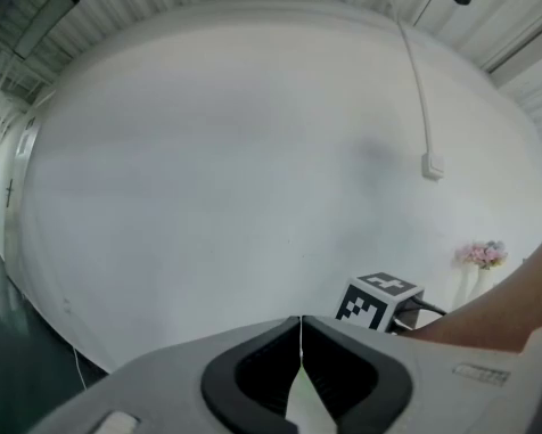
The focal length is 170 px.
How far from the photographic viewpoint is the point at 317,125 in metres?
0.562

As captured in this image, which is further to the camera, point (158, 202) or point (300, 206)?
point (158, 202)

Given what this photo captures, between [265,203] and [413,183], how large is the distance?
0.549m

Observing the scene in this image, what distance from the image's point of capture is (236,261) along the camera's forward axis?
54.3 cm

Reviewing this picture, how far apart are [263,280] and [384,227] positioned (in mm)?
442

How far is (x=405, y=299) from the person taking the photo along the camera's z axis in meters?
0.124

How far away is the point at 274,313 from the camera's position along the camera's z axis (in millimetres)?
510

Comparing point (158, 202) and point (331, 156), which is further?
point (158, 202)

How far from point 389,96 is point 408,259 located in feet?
2.241

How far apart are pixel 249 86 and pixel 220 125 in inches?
8.17

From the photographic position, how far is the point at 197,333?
53.2 cm

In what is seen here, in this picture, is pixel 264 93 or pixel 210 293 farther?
pixel 264 93

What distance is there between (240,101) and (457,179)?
3.129ft

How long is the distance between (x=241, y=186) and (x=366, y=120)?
518 mm

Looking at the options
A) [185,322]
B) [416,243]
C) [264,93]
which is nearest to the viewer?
[416,243]

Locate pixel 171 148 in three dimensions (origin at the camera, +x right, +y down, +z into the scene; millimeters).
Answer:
(-382, -260, 613)

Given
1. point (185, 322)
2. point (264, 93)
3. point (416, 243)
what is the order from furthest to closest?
point (264, 93) → point (185, 322) → point (416, 243)

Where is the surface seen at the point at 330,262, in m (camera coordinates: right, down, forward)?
(0.187, 0.145, 0.510)

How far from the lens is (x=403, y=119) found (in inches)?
20.96

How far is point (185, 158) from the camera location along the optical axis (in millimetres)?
601

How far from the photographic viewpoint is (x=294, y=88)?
58.9 cm

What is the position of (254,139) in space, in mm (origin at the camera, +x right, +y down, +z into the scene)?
(-61, -266, 579)

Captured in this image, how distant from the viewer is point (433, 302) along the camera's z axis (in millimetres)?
441
